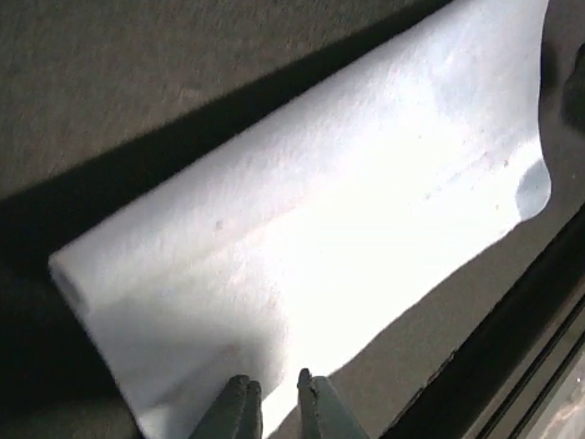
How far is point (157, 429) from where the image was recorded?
0.281 feet

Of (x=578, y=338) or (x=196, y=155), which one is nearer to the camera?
(x=196, y=155)

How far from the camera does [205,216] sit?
0.251ft

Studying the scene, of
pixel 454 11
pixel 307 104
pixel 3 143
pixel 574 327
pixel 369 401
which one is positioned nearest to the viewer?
pixel 3 143

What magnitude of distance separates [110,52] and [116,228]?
2.4cm

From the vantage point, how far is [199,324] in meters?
0.084

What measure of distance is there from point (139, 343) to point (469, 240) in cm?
10.1

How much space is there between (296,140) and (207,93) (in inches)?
0.72

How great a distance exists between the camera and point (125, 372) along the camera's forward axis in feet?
0.254

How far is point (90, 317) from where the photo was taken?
0.227 feet

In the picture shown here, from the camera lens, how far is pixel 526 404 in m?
0.217

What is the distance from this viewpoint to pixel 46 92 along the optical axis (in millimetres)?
61

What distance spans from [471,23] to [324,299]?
70mm

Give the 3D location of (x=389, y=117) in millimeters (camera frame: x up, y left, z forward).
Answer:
(21, -20, 102)

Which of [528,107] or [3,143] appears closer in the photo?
[3,143]

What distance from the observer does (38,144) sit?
0.062 meters

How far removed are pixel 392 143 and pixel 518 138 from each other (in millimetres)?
59

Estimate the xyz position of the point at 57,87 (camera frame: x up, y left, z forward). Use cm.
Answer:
(1.7, 3.0, 6.2)

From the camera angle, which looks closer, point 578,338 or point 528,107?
point 528,107

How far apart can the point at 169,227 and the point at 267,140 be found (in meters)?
0.023

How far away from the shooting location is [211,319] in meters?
0.086

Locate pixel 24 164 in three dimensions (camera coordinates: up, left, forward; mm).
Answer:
(7, 34, 61)

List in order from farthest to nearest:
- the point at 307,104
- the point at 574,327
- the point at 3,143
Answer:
1. the point at 574,327
2. the point at 307,104
3. the point at 3,143
